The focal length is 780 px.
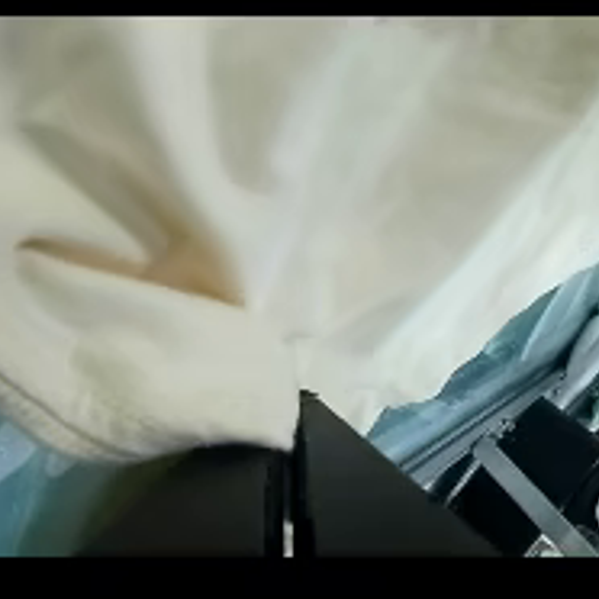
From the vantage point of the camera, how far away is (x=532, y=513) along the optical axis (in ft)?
1.894

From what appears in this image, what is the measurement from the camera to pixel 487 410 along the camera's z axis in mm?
588

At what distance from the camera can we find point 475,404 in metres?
0.545

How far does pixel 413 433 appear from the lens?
45.4cm

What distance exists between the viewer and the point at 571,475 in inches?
23.13

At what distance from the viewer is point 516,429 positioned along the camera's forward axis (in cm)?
63.0
